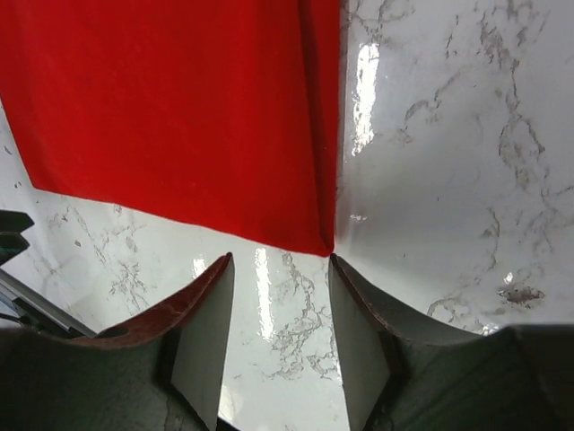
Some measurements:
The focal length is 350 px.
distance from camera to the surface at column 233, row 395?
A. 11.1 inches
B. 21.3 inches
A

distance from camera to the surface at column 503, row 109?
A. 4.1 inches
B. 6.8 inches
A

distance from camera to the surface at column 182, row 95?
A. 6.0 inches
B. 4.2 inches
A

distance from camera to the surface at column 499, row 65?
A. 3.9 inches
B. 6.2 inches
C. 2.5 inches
A

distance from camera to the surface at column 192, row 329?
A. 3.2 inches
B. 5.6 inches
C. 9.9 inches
A

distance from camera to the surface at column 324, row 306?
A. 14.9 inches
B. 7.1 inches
B

